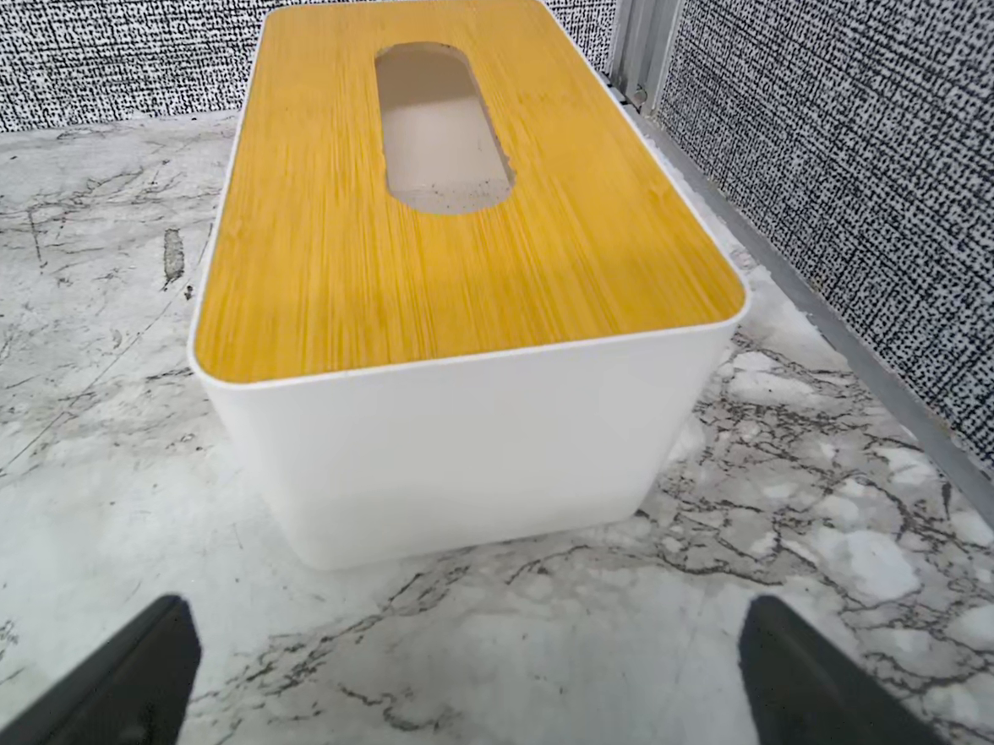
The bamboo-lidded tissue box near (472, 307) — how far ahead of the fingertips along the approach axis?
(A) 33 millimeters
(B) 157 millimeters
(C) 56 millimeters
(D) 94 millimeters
(C) 56 millimeters

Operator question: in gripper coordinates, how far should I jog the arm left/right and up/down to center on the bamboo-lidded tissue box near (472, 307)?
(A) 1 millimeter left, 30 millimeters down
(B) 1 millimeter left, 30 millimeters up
(B) 1 millimeter left, 30 millimeters up

